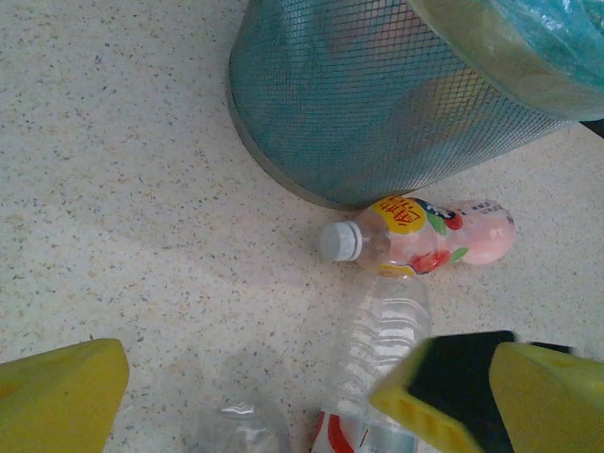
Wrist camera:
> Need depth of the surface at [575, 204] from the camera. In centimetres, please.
~52.8 centimetres.
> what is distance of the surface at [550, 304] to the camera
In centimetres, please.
~43.6 centimetres.
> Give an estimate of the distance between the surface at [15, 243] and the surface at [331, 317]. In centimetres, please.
~22.5 centimetres.
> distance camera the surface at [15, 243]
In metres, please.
~0.223 metres.
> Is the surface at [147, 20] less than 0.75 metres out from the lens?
Yes.
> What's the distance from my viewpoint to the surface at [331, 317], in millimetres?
~303 millimetres.
